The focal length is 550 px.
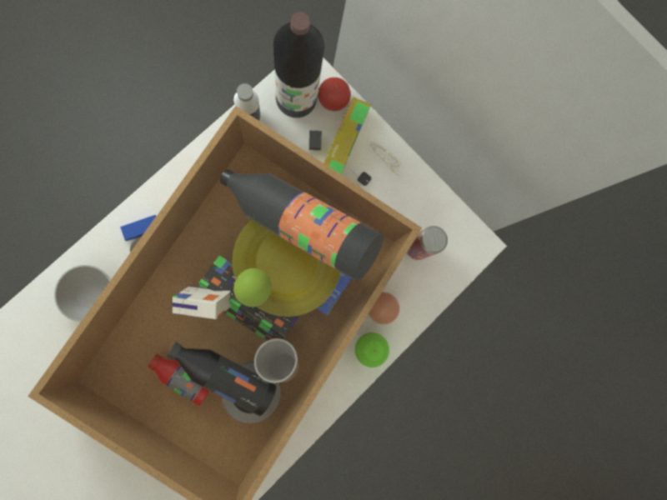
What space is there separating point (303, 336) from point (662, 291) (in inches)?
57.15

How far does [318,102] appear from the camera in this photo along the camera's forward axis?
3.827 ft

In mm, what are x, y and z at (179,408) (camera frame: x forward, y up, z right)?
(1068, -311, -301)

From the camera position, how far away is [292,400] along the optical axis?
1.088m

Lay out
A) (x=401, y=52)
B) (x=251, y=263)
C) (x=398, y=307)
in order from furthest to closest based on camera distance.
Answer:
(x=401, y=52) → (x=398, y=307) → (x=251, y=263)

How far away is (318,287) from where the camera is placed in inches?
40.31

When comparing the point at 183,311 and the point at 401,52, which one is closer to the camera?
the point at 183,311

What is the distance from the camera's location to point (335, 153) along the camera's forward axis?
3.657ft

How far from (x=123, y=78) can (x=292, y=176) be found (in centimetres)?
101.0

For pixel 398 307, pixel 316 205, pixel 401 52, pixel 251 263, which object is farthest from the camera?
pixel 401 52

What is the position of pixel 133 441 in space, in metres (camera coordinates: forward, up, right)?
(0.949, -0.333, -0.348)

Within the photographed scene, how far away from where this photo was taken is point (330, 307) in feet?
3.436

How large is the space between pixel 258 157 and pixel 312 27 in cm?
32.0

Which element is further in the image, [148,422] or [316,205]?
[148,422]

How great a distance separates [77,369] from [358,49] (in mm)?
941

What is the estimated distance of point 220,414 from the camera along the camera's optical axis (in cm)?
107.3

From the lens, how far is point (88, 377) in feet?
3.476

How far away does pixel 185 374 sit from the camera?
1033mm

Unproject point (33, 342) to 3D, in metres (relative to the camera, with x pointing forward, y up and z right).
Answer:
(1.061, -0.181, -0.583)

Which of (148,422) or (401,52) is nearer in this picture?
(148,422)

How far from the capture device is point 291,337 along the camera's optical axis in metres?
1.102

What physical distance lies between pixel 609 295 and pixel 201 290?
1.497 m

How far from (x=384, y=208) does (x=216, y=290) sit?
33.9cm
